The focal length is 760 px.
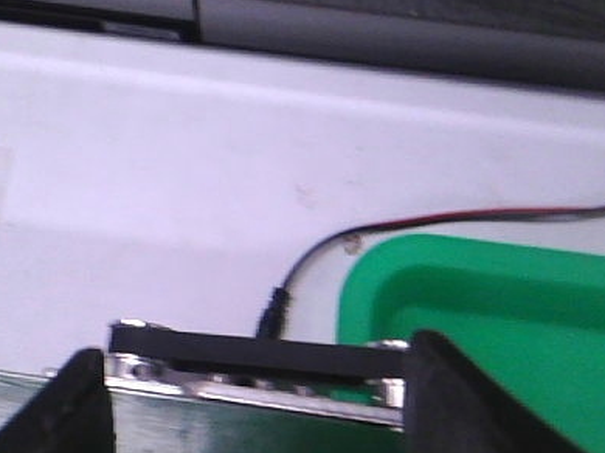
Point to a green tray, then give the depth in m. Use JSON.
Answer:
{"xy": [535, 349], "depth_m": 0.326}

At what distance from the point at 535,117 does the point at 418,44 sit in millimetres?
66

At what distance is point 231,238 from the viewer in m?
0.34

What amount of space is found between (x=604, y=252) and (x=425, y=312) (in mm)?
87

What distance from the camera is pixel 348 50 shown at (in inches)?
14.83

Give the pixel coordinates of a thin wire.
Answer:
[442,219]

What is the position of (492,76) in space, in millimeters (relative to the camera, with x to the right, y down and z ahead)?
(93, -74, 382)

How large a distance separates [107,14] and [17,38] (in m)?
0.05

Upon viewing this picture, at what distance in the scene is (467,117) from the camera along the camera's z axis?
36.9 cm

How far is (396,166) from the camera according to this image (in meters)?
0.36

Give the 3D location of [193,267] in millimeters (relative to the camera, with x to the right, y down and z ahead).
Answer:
(-47, 18, 329)

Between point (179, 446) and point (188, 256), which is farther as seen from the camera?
point (188, 256)

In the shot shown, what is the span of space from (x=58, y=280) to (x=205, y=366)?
9.9 centimetres

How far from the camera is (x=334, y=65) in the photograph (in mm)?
376

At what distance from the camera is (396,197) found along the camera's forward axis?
0.35 metres

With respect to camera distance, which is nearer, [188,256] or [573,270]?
[573,270]

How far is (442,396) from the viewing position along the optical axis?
0.10 metres

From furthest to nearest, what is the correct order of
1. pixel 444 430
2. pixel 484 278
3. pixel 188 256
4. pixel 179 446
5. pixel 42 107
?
pixel 42 107, pixel 188 256, pixel 484 278, pixel 179 446, pixel 444 430

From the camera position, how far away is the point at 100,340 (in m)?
0.31
